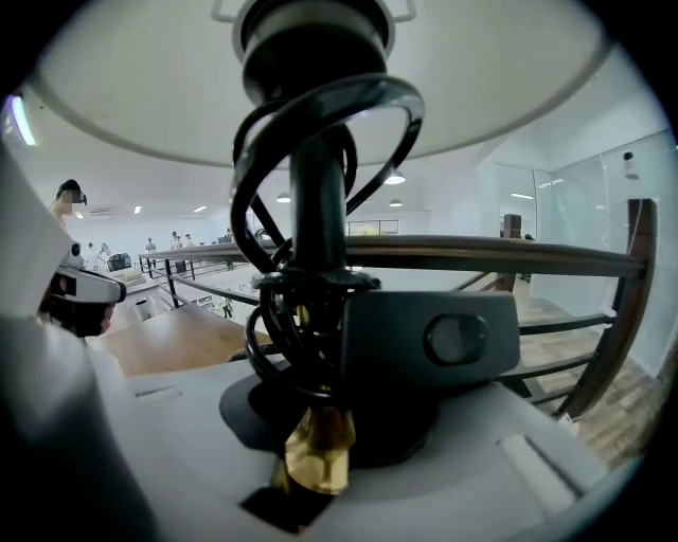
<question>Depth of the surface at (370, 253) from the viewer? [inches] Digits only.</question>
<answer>13.9</answer>
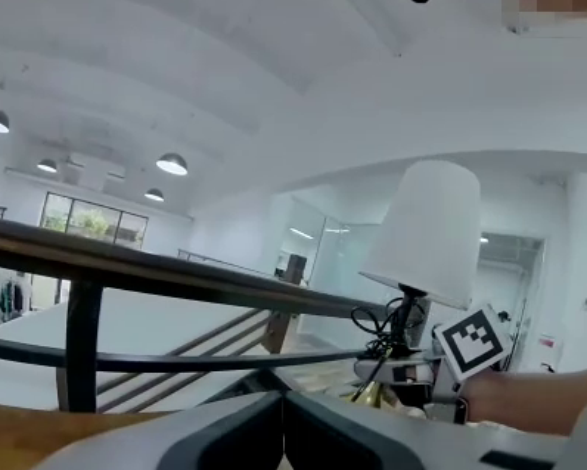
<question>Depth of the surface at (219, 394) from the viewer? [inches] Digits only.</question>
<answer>69.5</answer>
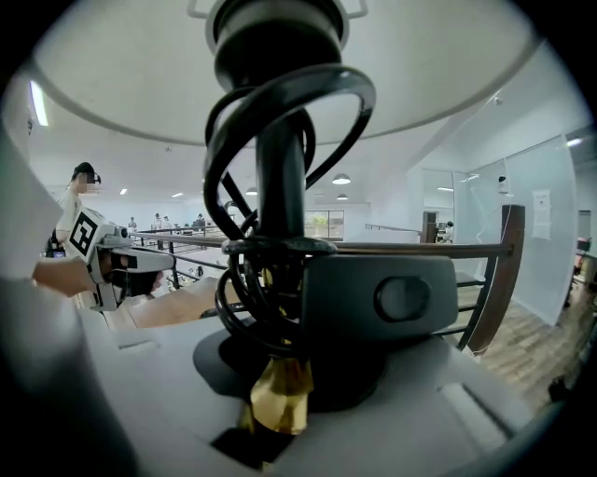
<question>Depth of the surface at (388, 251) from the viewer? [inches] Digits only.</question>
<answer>24.0</answer>
